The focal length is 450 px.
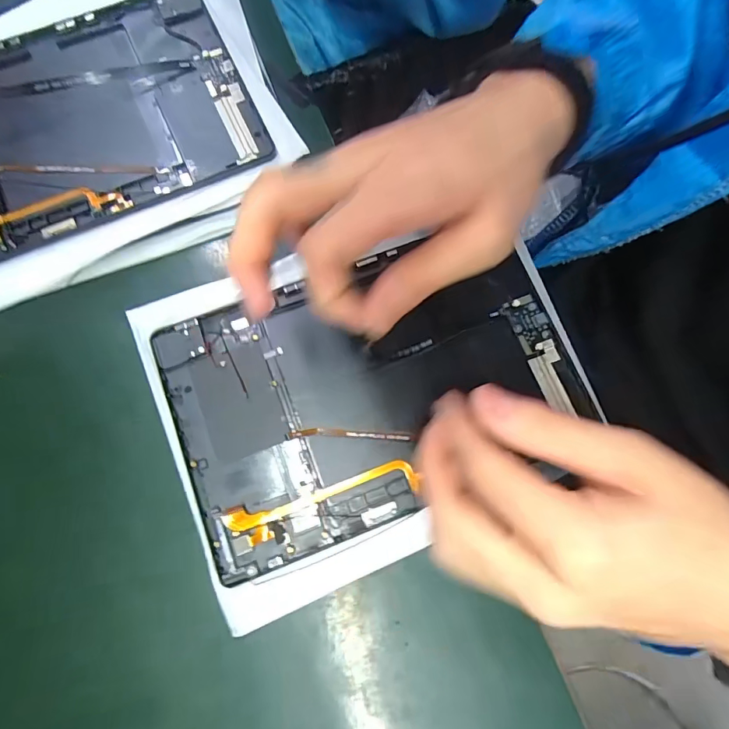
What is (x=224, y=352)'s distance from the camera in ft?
0.91

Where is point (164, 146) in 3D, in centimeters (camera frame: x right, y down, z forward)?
(-12.9, -14.1, 29.0)

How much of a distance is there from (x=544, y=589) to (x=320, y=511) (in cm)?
13.0

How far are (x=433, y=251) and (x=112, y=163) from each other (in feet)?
0.76

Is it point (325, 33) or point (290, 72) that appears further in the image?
point (325, 33)

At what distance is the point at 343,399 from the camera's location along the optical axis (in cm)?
27.5

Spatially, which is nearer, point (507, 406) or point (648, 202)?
point (507, 406)

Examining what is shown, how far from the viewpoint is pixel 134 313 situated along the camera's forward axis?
0.918ft

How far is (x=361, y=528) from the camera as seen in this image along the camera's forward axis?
0.25 m

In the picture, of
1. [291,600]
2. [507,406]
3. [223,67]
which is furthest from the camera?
[223,67]

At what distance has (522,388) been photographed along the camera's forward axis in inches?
10.98

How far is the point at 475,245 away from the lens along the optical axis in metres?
0.18

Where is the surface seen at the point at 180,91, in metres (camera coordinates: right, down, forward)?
(-0.125, -0.185, 0.305)

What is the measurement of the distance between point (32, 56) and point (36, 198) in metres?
0.11

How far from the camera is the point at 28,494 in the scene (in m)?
0.25

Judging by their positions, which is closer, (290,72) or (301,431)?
(301,431)

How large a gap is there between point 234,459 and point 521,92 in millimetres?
236

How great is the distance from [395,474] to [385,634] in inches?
3.37

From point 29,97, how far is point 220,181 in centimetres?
13.4

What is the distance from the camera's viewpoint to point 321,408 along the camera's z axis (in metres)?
0.27

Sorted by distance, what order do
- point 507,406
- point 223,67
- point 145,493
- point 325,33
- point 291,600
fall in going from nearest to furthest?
1. point 507,406
2. point 291,600
3. point 145,493
4. point 223,67
5. point 325,33

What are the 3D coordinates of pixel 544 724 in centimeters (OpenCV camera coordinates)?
(9.3, 18.6, 23.2)

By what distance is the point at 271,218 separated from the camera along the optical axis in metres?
0.18
